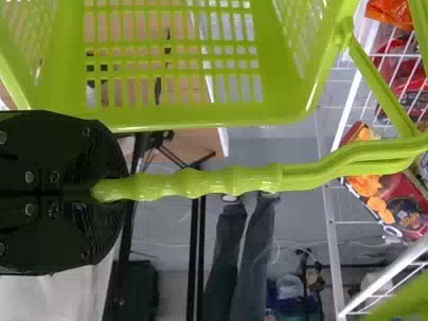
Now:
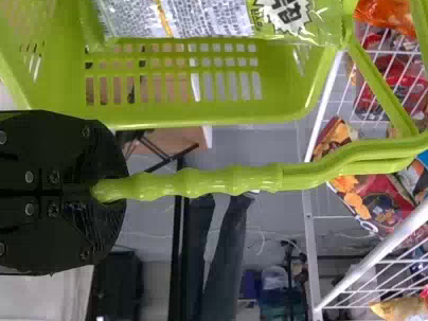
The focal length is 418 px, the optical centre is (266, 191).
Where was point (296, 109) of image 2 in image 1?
moved
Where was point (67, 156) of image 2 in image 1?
on the gripper
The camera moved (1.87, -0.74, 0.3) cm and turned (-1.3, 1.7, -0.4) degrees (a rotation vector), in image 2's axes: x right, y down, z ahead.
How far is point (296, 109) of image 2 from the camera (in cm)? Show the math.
In image 1: it moved, so can't triangulate
Estimated depth ~ 38.5 cm
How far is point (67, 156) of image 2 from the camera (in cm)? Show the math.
In image 1: it moves with the camera, so can't triangulate
Estimated depth ~ 16.5 cm
